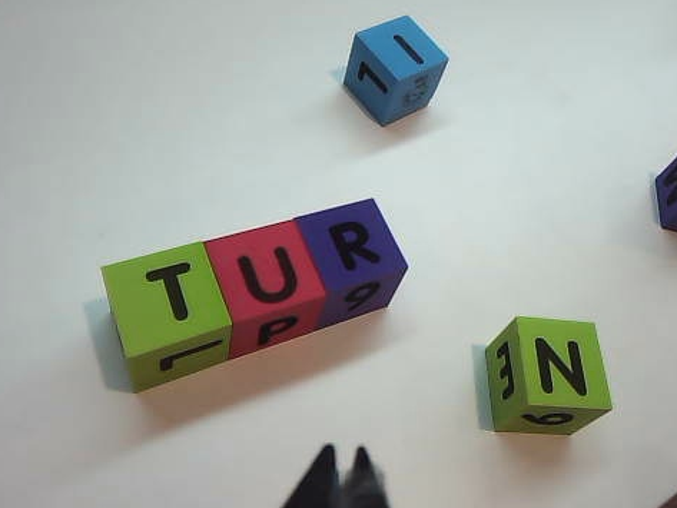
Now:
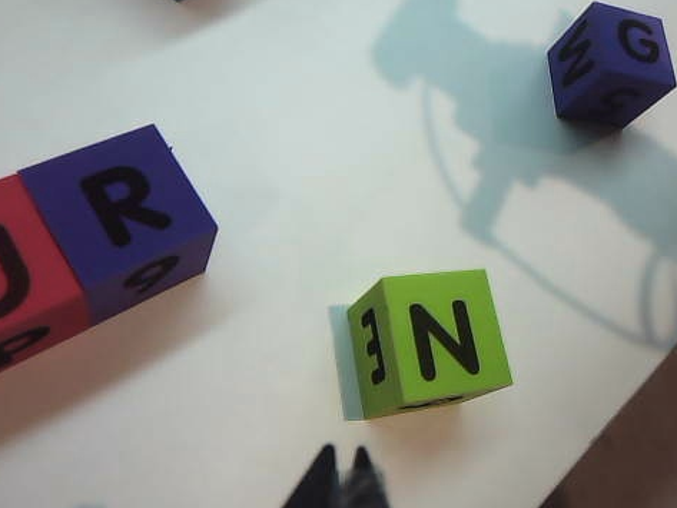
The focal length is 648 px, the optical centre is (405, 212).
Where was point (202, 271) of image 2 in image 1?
[386, 306]
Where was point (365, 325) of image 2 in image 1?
[500, 356]
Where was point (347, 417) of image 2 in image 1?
[480, 426]
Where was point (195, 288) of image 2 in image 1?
[380, 317]
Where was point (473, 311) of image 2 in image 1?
[583, 350]
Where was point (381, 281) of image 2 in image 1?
[515, 319]
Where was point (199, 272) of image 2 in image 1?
[384, 306]
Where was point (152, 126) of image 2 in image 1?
[372, 199]
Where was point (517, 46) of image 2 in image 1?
[629, 171]
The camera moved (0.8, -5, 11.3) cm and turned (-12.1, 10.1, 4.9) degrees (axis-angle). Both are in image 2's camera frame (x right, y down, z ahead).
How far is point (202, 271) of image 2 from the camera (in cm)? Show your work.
Match in image 1: (386, 306)
Lens distortion: small
Corrected for the turn = (386, 306) rotated by (12.1, -10.1, -4.9) degrees = (273, 175)
Shift in y = 175 - 271 = -96 px
Pixels from centre = 175 - 212 = -37 px
Depth = (focal length * move down - pixels from centre * move ahead) / shift = (648 * (-5) - (-37) * 11.3) / (-96) = (-3240 - (-418.1)) / (-96) = -2821.9 / (-96) = 29.4 cm
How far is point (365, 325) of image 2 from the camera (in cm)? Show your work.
Match in image 1: (500, 356)
Lens distortion: small
Corrected for the turn = (500, 356) rotated by (12.1, -10.1, -4.9) degrees = (390, 212)
Shift in y = 212 - 325 = -113 px
Pixels from centre = 212 - 212 = 0 px
Depth = (focal length * move down - pixels from centre * move ahead) / shift = (648 * (-5) - 0 * 11.3) / (-113) = (-3240 - 0) / (-113) = -3240 / (-113) = 28.7 cm
